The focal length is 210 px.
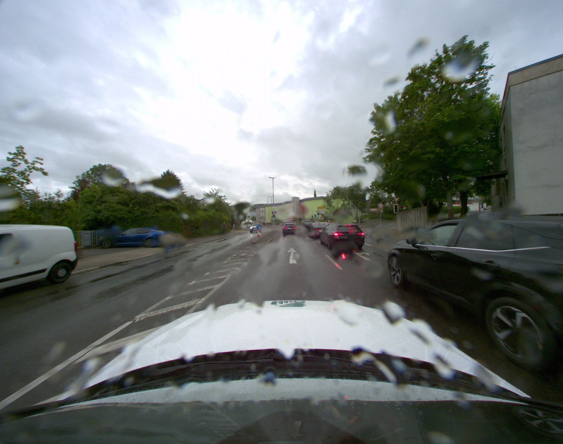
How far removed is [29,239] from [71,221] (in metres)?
5.69

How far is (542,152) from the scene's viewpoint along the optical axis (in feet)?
36.2

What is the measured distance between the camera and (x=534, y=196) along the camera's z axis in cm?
1122

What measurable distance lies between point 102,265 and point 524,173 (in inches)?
834

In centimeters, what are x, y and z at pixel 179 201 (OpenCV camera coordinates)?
(-1034, -186, 2054)

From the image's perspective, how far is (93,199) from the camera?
17326 mm

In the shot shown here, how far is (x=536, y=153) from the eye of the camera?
11.2m

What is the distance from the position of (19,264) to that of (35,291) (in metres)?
0.82

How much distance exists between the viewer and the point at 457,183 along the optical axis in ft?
80.1

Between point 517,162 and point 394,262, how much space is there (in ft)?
42.5

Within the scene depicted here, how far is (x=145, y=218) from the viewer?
1712 centimetres

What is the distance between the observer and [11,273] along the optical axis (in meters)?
5.17

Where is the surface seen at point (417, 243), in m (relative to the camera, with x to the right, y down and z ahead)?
(2.61, 0.44, 4.17)

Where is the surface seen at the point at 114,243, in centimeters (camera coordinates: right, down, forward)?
(-1196, 156, 1472)

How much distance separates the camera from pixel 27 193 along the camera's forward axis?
346 inches

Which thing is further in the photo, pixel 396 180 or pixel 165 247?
pixel 396 180

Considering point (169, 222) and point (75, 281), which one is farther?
point (169, 222)

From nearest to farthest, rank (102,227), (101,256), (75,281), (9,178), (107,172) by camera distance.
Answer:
(75,281)
(9,178)
(101,256)
(102,227)
(107,172)

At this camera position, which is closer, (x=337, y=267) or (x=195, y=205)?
(x=337, y=267)

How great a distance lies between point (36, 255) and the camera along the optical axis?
18.6 ft

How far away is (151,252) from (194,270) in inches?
295

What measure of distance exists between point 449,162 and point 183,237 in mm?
22773

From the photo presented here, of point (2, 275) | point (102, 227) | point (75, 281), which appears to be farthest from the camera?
point (102, 227)
